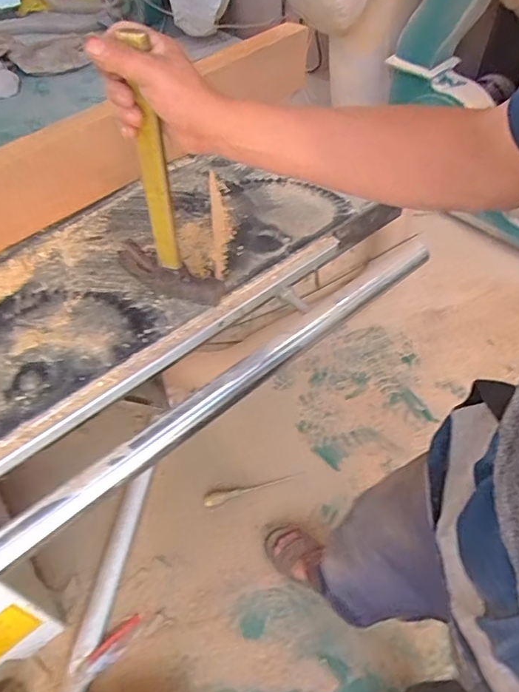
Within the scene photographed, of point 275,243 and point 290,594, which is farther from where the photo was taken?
point 290,594

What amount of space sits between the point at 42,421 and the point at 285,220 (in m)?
0.429

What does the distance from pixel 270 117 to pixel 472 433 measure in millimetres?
347

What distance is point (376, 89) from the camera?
6.391ft

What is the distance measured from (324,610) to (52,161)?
43.31 inches

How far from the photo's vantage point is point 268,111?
41.5 centimetres

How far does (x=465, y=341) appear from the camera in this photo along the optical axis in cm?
162.7

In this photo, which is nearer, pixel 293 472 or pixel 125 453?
pixel 125 453

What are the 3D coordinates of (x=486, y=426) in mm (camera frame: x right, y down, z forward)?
(204, 69, 476)

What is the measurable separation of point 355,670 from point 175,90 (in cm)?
118.9

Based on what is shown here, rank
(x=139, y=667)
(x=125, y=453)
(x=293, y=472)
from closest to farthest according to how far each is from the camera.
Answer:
(x=125, y=453) < (x=139, y=667) < (x=293, y=472)

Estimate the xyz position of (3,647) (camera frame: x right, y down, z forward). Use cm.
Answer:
(-50.0, 57.7, 99.1)

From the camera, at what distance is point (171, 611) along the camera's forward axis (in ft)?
3.881

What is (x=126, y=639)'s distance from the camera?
1135mm

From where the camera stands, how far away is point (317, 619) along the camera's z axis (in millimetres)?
1194

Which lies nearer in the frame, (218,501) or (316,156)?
(316,156)

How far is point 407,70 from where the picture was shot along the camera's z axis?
167.7 centimetres

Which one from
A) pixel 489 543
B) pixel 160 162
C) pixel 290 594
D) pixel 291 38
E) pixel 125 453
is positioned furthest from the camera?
pixel 290 594

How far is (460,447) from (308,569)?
78.9cm

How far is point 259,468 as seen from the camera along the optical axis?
4.572 feet

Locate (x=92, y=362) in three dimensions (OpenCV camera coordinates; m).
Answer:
(-0.198, 0.018, 0.570)

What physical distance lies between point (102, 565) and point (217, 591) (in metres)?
0.278

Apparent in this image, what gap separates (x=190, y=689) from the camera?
110.6cm
